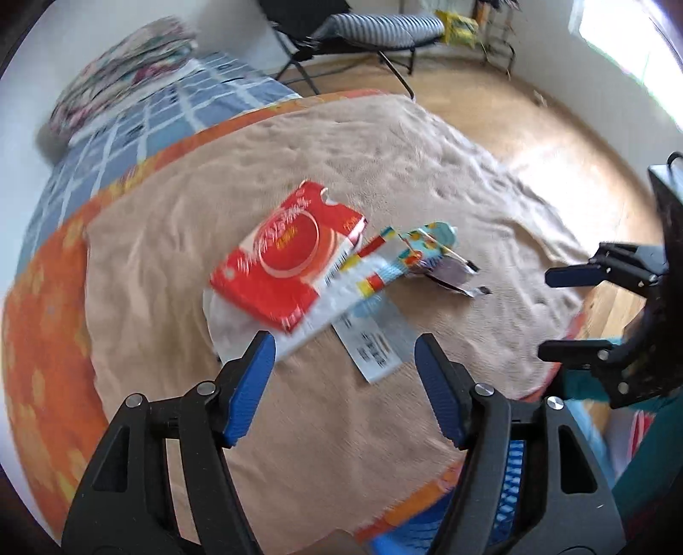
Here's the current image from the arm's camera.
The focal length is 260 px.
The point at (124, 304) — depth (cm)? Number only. 21.8
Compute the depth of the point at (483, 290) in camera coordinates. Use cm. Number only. 24.1
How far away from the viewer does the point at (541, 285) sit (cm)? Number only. 25.5
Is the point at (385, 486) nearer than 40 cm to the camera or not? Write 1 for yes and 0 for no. 1
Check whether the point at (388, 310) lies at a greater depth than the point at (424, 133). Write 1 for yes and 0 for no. 0
